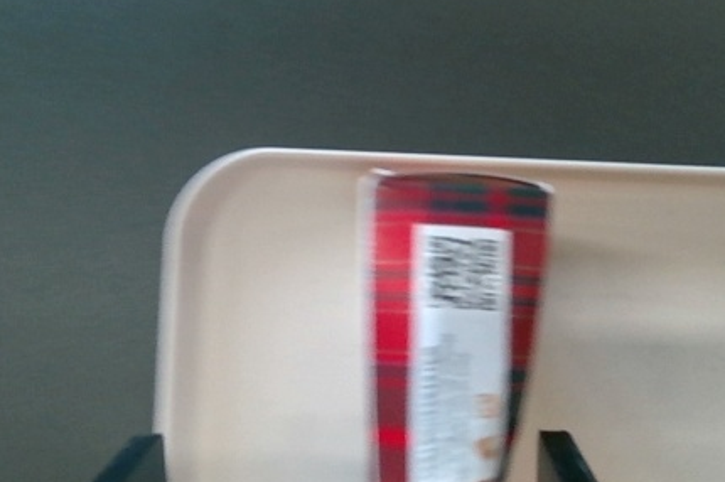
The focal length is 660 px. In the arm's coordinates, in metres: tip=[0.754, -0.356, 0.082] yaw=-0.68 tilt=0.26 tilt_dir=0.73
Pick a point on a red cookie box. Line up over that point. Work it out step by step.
Red cookie box: at (451, 390)
Spot straight below the gripper: (352, 395)
Gap right in the picture ≈ 0.022 m
Gap up in the picture ≈ 0.017 m
Picture right, in the arm's axes = (cos(yaw), sin(yaw)) = (cos(-0.68), sin(-0.68)) = (0.778, -0.629)
Picture up, in the arm's axes = (-sin(yaw), cos(yaw)) = (0.629, 0.778)
Move = gap right × picture right + gap up × picture up = 0.022 × (0.778, -0.629) + 0.017 × (0.629, 0.778) = (0.028, -0.001) m
Target = tip + move = (0.754, -0.356) + (0.028, -0.001) = (0.782, -0.357) m
Distance to move = √(0.028² + (-0.001)²) = 0.028 m
Lined up to begin with (within 0.02 m)? 0.028 ≥ 0.02, so no
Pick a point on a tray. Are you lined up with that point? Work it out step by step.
Tray: at (695, 322)
Spot straight below the gripper: (352, 395)
Gap right in the picture ≈ 0.126 m
Gap up in the picture ≈ 0.024 m
Picture right, in the arm's axes = (cos(yaw), sin(yaw)) = (cos(-0.68), sin(-0.68)) = (0.778, -0.629)
Picture up, in the arm's axes = (-sin(yaw), cos(yaw)) = (0.629, 0.778)
Move = gap right × picture right + gap up × picture up = 0.126 × (0.778, -0.629) + 0.024 × (0.629, 0.778) = (0.113, -0.061) m
Target = tip + move = (0.754, -0.356) + (0.113, -0.061) = (0.867, -0.417) m
Distance to move = √(0.113² + (-0.061)²) = 0.128 m
Lined up (within 0.02 m)? 0.128 ≥ 0.02, so no
